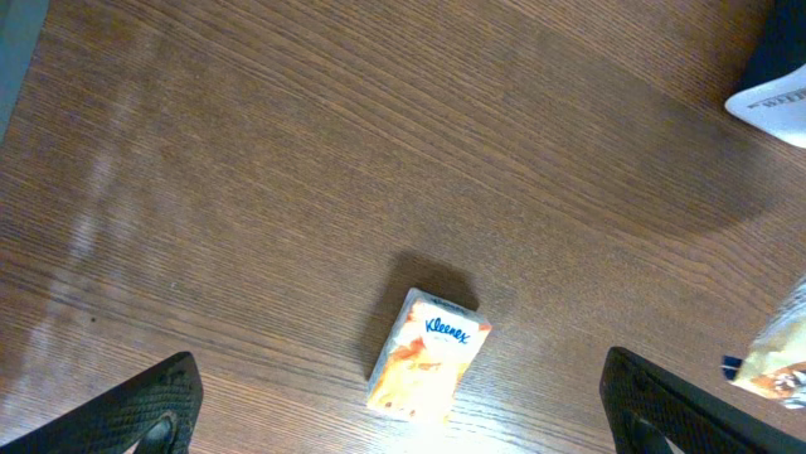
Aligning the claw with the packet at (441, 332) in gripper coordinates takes 22 mm right and 87 mm down.
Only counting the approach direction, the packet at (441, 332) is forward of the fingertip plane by 116 mm.
